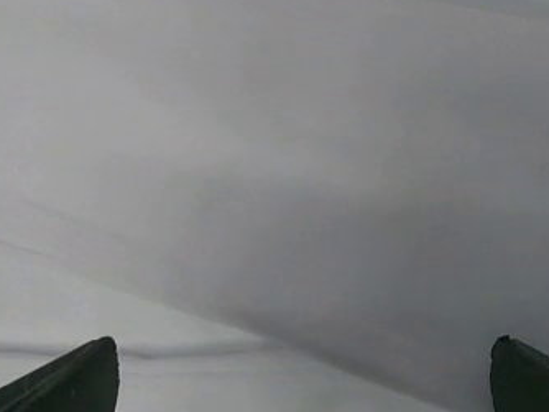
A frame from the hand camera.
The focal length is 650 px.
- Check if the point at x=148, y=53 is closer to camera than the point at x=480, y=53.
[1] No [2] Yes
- [1]
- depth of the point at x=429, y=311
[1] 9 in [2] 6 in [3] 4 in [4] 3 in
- [2]
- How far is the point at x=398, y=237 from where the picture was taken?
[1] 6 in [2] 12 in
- [1]
